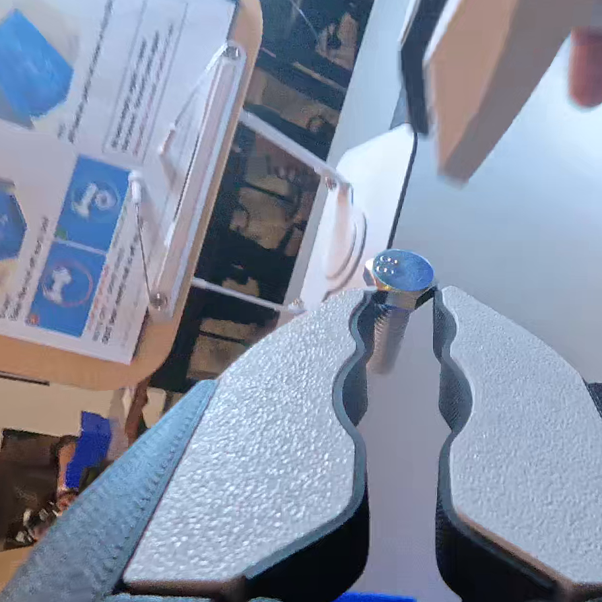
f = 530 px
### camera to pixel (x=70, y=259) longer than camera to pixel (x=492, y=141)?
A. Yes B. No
A

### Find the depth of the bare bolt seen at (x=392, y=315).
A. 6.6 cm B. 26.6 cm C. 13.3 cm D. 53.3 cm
C

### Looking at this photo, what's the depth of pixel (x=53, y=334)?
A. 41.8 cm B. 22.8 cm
A

